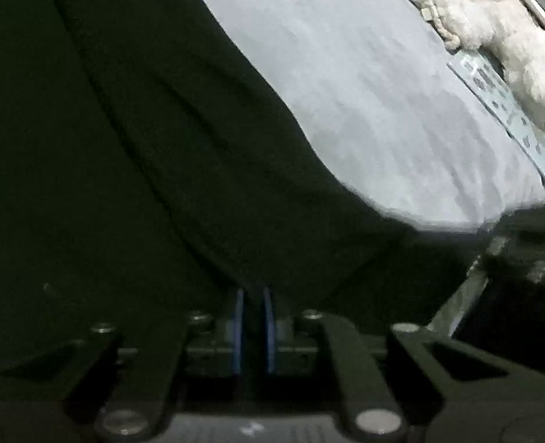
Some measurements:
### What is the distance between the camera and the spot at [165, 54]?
Around 0.201 m.

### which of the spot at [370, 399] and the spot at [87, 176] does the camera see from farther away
The spot at [87, 176] is the farther one.

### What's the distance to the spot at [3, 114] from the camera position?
0.146 m from the camera.

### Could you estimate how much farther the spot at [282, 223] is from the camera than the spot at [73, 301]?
by 0.057 m

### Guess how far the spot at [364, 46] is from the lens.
0.321 m from the camera.

